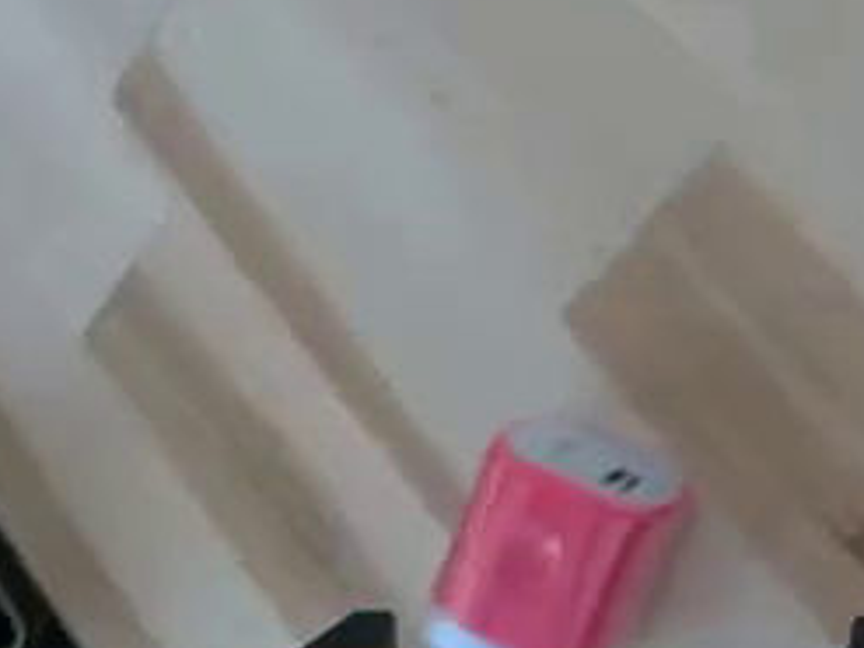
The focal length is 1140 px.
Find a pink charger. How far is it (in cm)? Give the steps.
Location: (557, 562)
Edges: (448, 546), (630, 629)
Span in pixels = sqrt((630 - 448)^2 + (629 - 546)^2) = 200 px
Actual span: about 2.9 cm
Depth = focal length * actual span / span in pixels = 1140 * 2.9 / 200 = 16.5 cm
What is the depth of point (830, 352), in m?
0.165
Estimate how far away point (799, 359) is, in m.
0.168
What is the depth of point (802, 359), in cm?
16.8
